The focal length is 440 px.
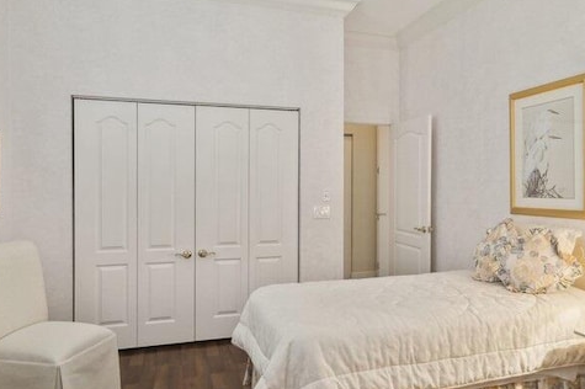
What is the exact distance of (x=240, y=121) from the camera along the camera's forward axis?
12.7ft

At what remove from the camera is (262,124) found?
393cm

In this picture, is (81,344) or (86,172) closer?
(81,344)

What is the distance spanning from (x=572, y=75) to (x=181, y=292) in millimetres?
3337

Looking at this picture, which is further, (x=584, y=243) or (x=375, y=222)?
(x=375, y=222)

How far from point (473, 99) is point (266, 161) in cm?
187

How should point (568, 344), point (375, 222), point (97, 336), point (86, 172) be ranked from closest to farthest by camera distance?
point (568, 344) < point (97, 336) < point (86, 172) < point (375, 222)

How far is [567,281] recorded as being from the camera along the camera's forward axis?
99.8 inches

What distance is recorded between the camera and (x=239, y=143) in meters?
3.87

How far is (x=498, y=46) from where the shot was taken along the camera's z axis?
3366mm

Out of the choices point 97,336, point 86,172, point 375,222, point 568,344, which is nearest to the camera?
point 568,344

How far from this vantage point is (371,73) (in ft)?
15.4

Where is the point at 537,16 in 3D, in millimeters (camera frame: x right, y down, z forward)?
(1739, -1262, 2999)

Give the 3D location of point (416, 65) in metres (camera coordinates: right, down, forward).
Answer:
(1.29, -1.33, 4.46)

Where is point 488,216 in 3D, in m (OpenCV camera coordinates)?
(1.60, 0.18, 3.48)

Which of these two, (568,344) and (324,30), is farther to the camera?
(324,30)

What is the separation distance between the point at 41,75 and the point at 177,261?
177cm

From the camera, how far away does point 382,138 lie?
5328mm

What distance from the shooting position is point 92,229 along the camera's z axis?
3.58m

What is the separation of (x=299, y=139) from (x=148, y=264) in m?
1.68

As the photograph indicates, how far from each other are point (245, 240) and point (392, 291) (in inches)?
64.0

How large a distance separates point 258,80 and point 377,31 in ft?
5.14

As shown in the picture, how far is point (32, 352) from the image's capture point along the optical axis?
2.43 metres
